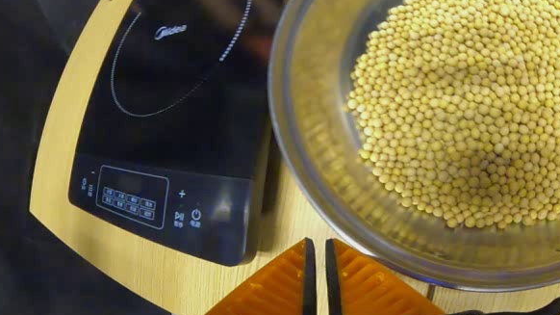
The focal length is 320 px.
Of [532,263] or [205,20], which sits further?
[205,20]

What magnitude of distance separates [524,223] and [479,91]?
0.342 feet

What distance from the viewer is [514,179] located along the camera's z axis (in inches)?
5.94

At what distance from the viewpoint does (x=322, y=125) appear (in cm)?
19.6

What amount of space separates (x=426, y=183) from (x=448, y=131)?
0.041m

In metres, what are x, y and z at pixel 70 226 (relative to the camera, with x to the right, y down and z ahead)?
(-0.320, 0.133, 0.384)

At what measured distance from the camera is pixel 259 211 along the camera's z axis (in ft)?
0.673

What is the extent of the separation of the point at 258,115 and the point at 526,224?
0.195 metres

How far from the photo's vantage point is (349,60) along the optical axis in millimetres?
215

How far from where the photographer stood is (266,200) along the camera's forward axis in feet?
0.824

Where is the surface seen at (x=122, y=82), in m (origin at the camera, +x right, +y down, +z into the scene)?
(-0.173, -0.085, 0.296)

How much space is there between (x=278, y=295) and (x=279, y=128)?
4.11 inches

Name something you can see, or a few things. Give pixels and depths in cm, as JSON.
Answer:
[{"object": "wide steel pot", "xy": [311, 47], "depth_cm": 19.6}, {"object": "black induction cooktop", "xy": [181, 76], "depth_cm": 25.3}]

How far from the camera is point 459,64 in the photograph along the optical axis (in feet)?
0.584

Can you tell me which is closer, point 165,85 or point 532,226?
point 532,226

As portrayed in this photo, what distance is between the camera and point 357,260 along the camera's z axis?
12.4 cm

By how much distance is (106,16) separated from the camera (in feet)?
1.623

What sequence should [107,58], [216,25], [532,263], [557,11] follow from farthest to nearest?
1. [107,58]
2. [216,25]
3. [557,11]
4. [532,263]
